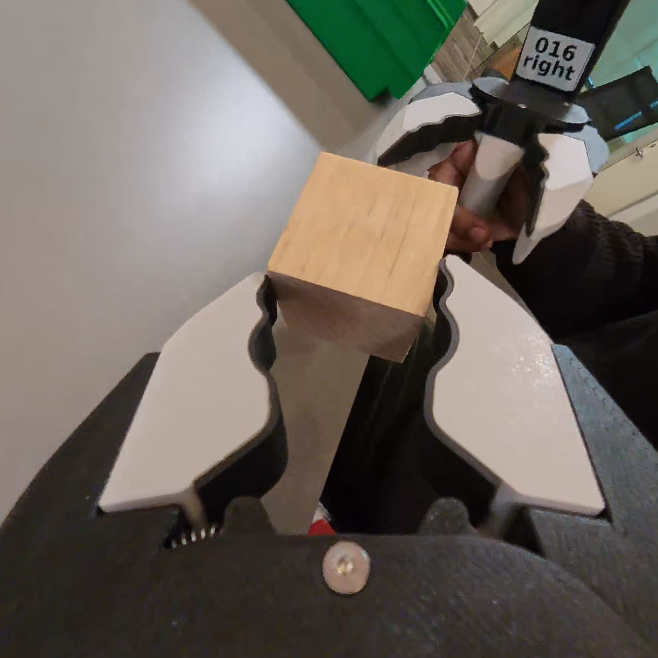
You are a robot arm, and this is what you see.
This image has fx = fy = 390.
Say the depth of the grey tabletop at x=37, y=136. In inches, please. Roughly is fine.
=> Maybe 7in.
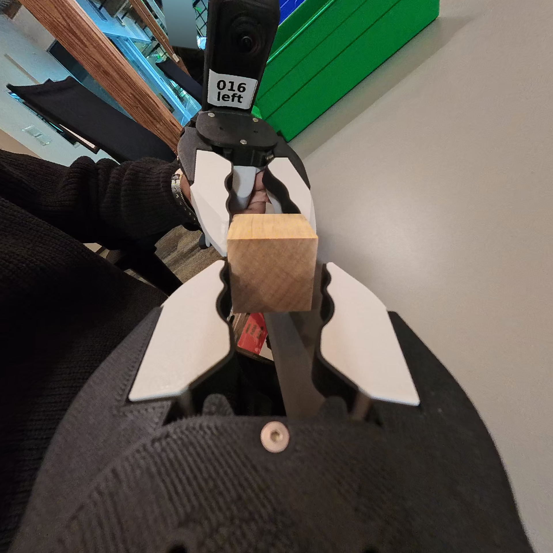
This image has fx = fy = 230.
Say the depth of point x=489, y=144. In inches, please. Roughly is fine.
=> Maybe 7in.
